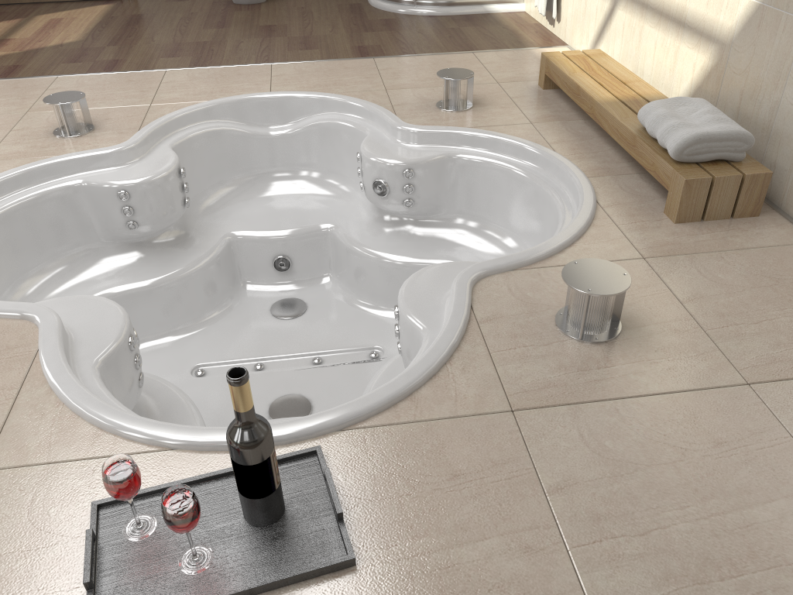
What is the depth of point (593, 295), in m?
1.49
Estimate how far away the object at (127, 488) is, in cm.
109.6
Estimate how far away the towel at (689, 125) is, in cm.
207.2
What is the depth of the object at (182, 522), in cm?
104.4
